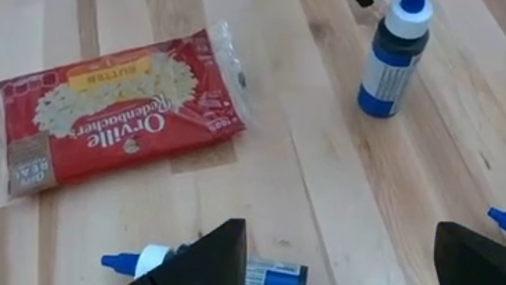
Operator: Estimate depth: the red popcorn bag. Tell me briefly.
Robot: Maybe 31.9 cm.
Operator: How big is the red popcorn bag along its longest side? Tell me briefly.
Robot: Approximately 17.3 cm.
